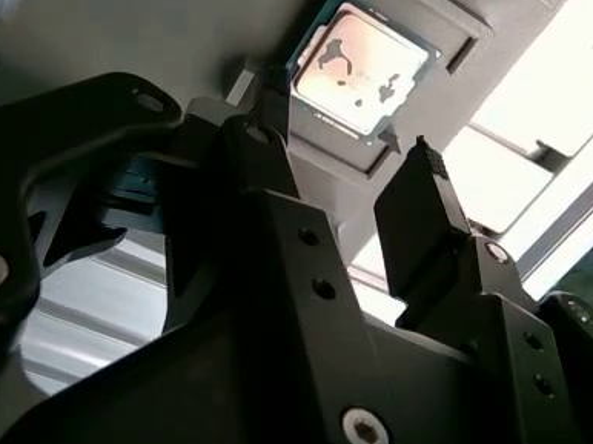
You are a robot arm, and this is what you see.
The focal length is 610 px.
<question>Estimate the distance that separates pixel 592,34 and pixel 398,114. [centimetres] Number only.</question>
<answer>6.8</answer>
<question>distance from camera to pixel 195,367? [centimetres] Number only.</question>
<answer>7.2</answer>
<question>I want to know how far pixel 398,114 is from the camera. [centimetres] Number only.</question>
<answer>19.9</answer>
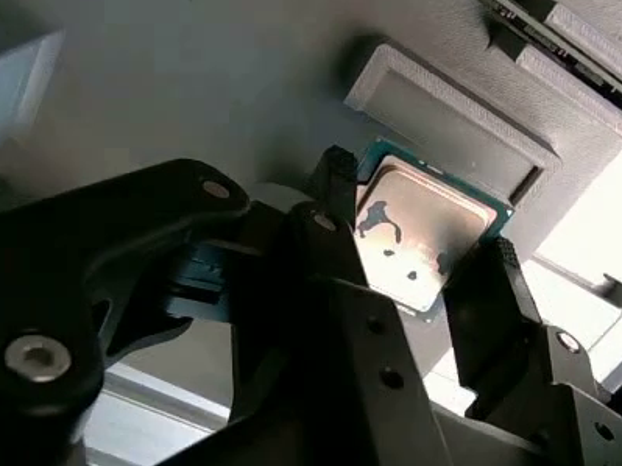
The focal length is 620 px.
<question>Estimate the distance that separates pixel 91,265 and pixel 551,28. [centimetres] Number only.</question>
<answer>10.6</answer>
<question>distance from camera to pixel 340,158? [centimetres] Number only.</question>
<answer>14.2</answer>
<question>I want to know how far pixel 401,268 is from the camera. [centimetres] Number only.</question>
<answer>15.0</answer>
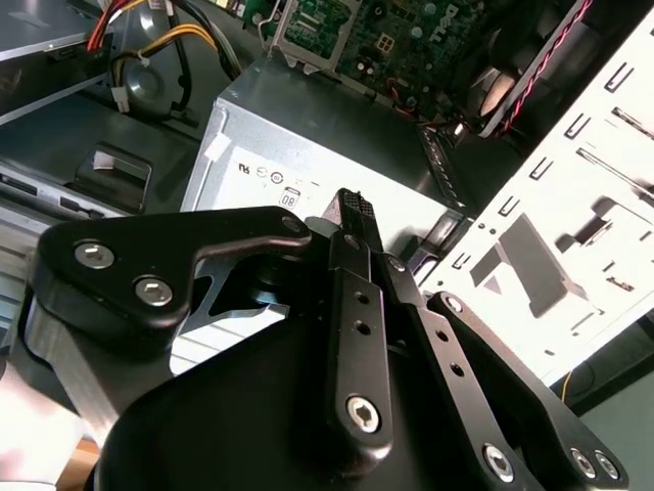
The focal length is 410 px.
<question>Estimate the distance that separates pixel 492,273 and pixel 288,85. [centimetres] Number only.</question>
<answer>25.4</answer>
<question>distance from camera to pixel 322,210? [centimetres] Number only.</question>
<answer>21.8</answer>
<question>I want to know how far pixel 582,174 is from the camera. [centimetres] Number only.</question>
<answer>36.0</answer>
